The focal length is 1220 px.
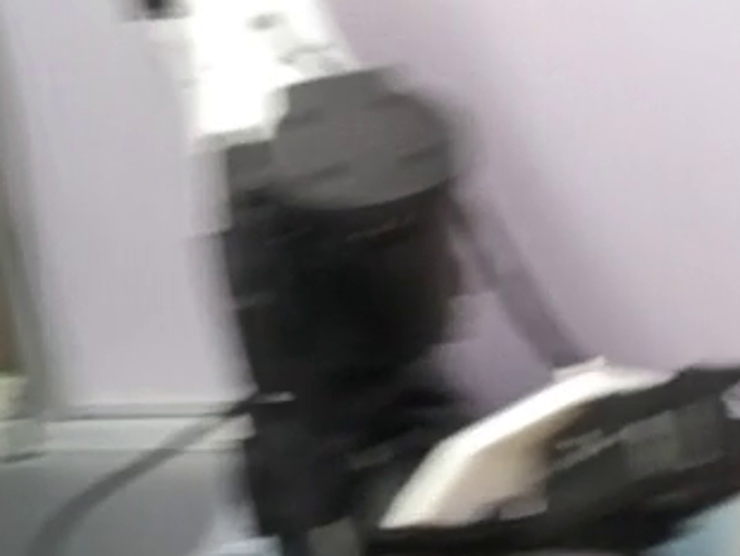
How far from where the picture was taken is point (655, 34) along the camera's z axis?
28.02 inches

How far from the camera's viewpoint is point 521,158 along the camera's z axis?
76.0 centimetres

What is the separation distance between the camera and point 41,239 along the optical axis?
2.723ft

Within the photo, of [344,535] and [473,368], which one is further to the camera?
[473,368]

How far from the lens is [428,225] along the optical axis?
30.4 cm

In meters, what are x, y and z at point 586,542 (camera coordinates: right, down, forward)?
(0.054, 0.066, 0.295)

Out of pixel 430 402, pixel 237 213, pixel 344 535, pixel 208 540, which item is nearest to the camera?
pixel 344 535

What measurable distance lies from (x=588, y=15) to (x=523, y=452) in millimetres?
489

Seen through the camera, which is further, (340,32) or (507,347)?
(507,347)

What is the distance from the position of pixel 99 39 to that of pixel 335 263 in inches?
20.08

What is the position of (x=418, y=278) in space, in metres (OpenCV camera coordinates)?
(0.013, 0.000, 0.312)

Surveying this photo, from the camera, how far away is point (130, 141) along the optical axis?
791mm

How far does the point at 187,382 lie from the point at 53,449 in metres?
0.106

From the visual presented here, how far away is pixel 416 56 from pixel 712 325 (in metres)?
0.261

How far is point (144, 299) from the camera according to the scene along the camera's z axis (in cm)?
84.0

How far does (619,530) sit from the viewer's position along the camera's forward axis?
282 millimetres

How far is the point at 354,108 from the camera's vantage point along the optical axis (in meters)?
0.325

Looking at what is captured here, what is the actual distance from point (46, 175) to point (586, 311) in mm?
372

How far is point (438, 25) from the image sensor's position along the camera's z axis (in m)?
0.734

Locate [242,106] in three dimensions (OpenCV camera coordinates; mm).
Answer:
(-46, -62, 436)

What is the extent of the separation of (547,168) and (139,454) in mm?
333

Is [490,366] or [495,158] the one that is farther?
[490,366]

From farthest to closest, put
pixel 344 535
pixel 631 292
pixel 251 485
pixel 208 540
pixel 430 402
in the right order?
pixel 631 292
pixel 208 540
pixel 251 485
pixel 430 402
pixel 344 535
